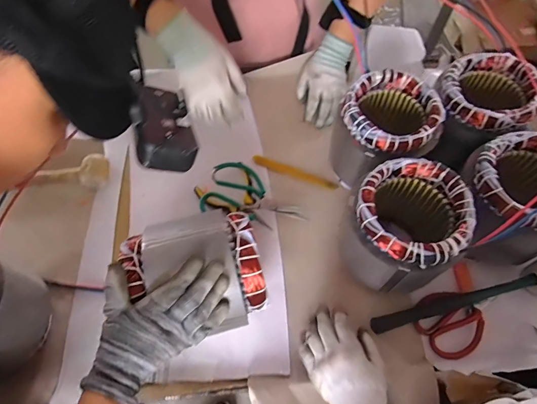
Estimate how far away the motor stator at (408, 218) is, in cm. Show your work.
Endpoints: (346, 222), (477, 222)
True size ≈ 18.3 cm
Size in pixels = 477 - 346 = 131 px
Focal length ≈ 350 px
Depth = focal length × true size / size in pixels = 350 × 18.3 / 131 = 48.9 cm
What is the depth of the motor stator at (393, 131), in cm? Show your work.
Endpoints: (357, 78), (357, 186)
True size ≈ 17.3 cm
Size in pixels = 186 - 78 = 108 px
Depth = focal length × true size / size in pixels = 350 × 17.3 / 108 = 56.1 cm
